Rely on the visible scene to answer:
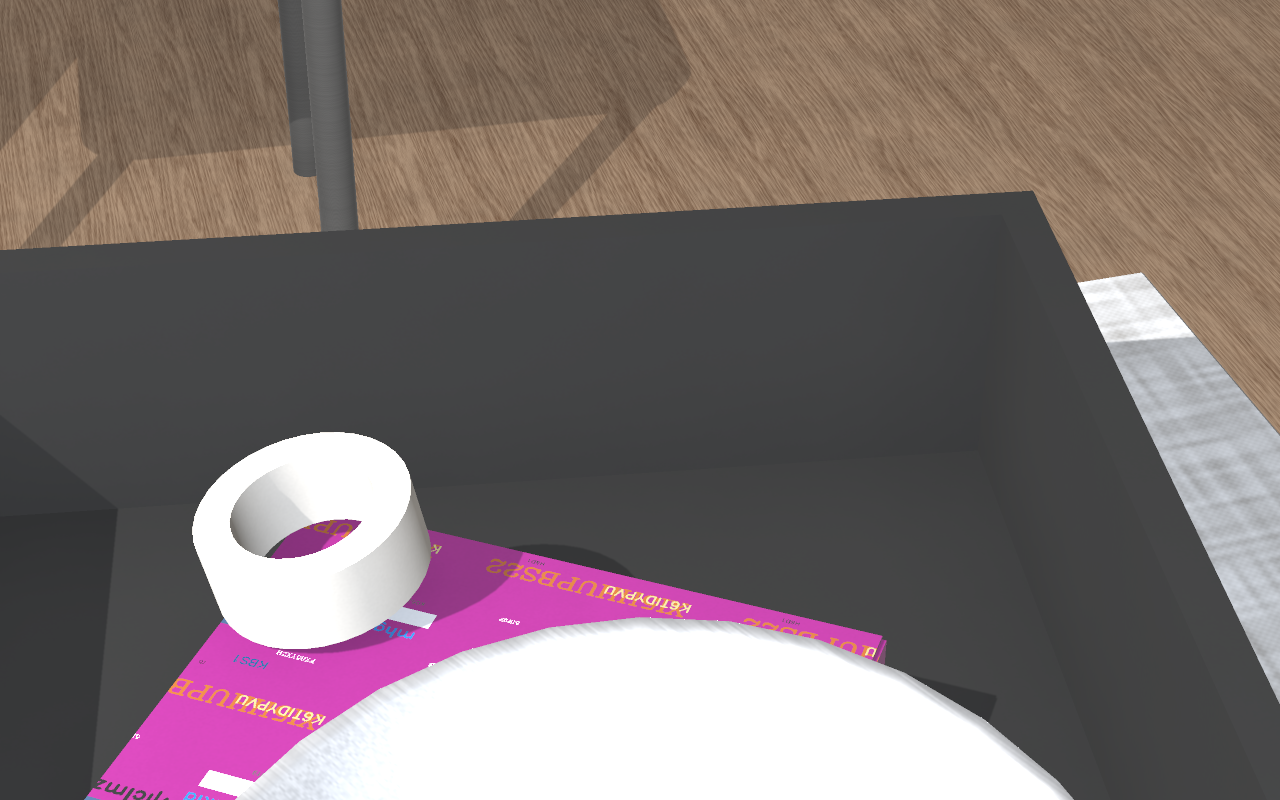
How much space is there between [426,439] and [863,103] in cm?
175.1

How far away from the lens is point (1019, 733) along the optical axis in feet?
1.813

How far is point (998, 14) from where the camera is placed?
247.7cm

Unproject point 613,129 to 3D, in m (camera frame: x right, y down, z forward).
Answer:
(-0.025, -0.253, 2.282)

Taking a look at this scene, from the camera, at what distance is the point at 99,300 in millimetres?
583

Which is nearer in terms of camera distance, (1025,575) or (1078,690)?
(1078,690)

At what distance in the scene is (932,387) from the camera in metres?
0.626

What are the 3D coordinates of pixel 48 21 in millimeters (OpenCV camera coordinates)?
(-596, -381, 2461)

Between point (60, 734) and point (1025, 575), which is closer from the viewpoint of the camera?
point (60, 734)

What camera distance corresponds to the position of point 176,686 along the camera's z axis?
517mm

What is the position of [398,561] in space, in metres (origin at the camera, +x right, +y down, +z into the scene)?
(-0.052, 0.035, 0.522)

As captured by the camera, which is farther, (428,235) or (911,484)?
(911,484)

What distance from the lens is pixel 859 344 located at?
0.616 metres

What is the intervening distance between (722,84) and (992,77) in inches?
10.34

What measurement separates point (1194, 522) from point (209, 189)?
167.2cm

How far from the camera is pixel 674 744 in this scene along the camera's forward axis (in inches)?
16.46

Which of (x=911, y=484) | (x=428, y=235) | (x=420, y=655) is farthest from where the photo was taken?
(x=911, y=484)

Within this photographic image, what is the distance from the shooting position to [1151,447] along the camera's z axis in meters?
0.520

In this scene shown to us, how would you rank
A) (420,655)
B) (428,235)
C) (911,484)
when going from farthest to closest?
(911,484), (428,235), (420,655)

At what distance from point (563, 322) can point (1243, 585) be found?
0.179 metres

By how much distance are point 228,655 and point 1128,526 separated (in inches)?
7.60

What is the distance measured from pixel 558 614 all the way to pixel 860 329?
0.125m

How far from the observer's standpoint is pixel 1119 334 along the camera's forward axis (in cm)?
69.0
